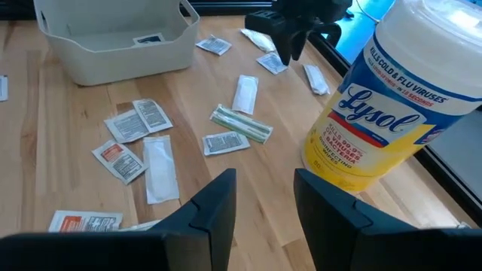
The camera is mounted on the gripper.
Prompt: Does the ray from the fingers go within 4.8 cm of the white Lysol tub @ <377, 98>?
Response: No.

